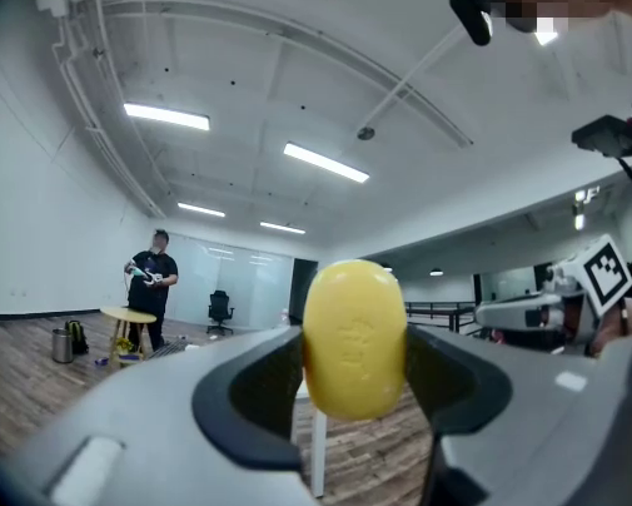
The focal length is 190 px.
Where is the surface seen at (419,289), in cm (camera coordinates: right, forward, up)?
(477.7, 790.1, -181.3)

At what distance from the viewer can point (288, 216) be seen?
615.6cm

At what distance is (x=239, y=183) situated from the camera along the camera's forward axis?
4.669 meters

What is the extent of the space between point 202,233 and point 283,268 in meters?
2.687

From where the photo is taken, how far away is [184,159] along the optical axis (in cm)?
374.3

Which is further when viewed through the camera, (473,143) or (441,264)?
(441,264)

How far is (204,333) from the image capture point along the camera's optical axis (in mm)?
3994

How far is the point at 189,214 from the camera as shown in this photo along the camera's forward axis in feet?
17.258

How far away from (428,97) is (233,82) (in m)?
2.558

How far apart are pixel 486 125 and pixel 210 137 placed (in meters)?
4.592

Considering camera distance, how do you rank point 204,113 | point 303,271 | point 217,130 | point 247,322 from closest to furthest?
point 204,113 < point 217,130 < point 247,322 < point 303,271

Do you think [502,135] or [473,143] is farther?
[473,143]

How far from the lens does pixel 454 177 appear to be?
2269mm

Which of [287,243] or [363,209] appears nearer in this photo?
[363,209]

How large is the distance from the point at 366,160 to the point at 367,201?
1360 mm

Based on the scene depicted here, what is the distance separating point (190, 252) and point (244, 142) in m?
3.619

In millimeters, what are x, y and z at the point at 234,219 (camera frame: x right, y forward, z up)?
(-2567, 5763, 1003)

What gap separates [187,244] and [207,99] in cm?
409.2

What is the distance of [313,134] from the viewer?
2813mm

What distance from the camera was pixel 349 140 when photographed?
2.560 m

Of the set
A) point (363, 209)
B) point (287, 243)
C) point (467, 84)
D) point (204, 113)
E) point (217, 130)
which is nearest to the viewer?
point (467, 84)

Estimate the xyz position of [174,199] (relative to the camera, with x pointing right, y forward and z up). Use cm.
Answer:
(-356.6, 416.5, 123.8)

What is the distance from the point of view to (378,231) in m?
3.967
